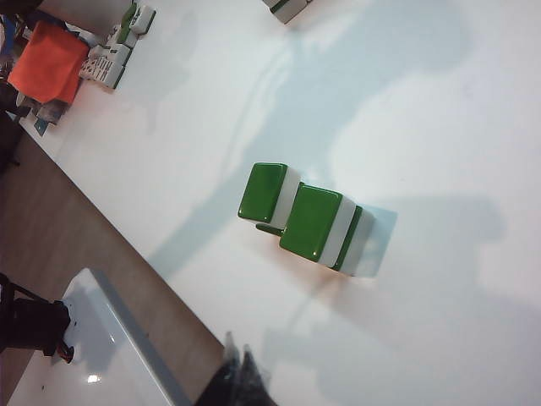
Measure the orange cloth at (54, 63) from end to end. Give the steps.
Physical size ≈ 15.8 cm
Edges: (35, 99), (70, 34)
Apparent size = √((70 - 35)² + (99 - 34)²) = 74 px
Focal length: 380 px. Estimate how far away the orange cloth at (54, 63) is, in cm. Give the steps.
Depth = focal length · physical size / apparent size = 380 · 15.8 / 74 = 81.1 cm
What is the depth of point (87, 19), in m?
0.754
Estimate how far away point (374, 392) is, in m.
0.218
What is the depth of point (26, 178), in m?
3.598
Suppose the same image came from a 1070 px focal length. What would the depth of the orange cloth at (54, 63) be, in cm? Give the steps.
Depth = focal length · physical size / apparent size = 1070 · 15.8 / 74 = 228.5 cm
